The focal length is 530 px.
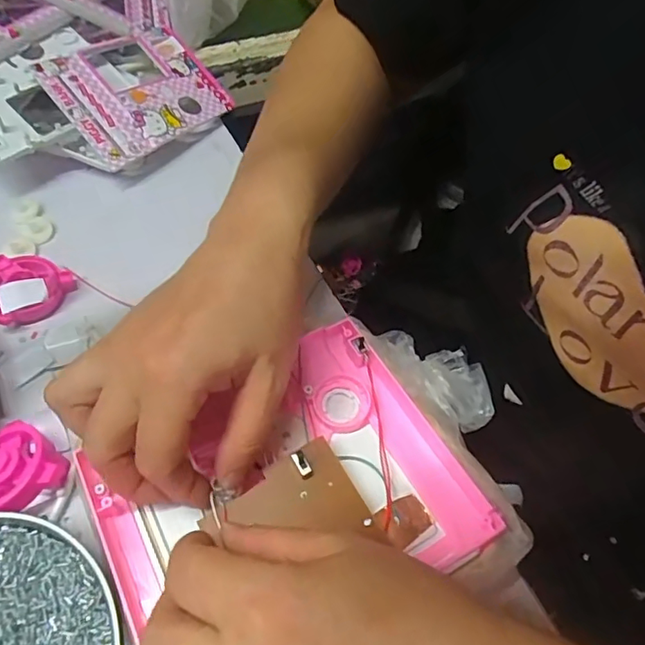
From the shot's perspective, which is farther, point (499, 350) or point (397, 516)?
point (499, 350)

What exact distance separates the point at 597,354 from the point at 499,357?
18.9 cm

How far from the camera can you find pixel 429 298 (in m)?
0.45

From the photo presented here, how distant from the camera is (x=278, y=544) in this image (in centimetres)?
21.3

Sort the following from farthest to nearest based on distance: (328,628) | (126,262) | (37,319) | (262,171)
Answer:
(126,262) > (37,319) > (262,171) > (328,628)

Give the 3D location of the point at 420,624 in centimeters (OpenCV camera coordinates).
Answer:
(3.0, 9.4, 17.0)

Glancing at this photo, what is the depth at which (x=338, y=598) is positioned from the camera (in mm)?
170

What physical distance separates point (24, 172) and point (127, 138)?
95 mm

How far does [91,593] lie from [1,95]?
0.38 metres

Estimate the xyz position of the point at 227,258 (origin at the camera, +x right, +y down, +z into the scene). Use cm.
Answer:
(-4.2, -2.9, 23.0)

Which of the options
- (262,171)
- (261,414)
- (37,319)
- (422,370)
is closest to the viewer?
(261,414)

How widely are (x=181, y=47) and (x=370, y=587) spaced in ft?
1.59

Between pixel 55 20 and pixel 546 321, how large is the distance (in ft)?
1.55

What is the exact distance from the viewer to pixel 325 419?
287 millimetres

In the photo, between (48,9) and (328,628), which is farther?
(48,9)

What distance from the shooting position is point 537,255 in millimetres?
254

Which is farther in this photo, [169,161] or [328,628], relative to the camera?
[169,161]

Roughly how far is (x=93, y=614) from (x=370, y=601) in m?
0.15

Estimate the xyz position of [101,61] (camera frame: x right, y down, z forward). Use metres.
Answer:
(-0.195, -0.231, 0.447)

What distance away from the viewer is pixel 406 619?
170 millimetres

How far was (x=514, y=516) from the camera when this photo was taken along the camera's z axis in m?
0.26

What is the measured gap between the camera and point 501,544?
0.25 meters

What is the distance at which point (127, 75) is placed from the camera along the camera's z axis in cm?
46.7
